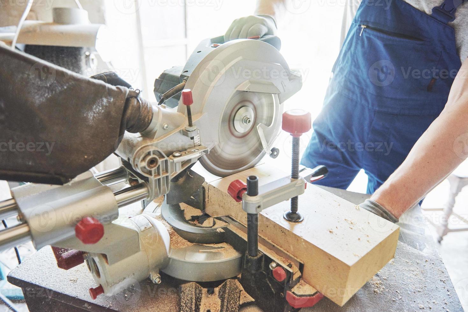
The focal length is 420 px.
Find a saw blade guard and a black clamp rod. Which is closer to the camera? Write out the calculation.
Saw blade guard: pixel (239, 102), depth ≈ 75.4 cm
Black clamp rod: pixel (252, 219), depth ≈ 63.5 cm
Compare the depths: 63.5 < 75.4
Closer to the camera: black clamp rod
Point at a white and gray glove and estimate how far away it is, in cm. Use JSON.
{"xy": [251, 27], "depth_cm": 89.3}
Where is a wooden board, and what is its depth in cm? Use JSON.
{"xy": [320, 234], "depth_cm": 65.2}
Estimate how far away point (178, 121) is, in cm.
66.1
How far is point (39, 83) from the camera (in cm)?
51.3
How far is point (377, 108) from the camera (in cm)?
103.7
